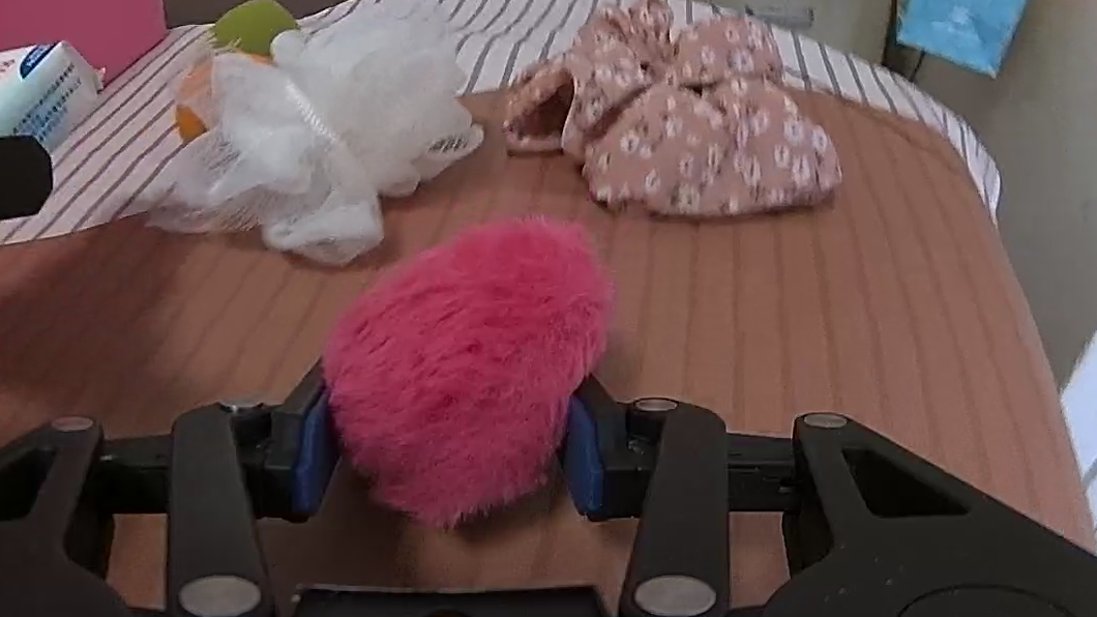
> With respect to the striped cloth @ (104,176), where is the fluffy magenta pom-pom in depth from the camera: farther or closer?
closer
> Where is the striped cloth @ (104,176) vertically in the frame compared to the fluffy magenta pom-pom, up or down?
up
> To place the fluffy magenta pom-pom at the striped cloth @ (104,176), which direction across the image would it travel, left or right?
left
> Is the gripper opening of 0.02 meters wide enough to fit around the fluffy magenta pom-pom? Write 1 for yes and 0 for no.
0
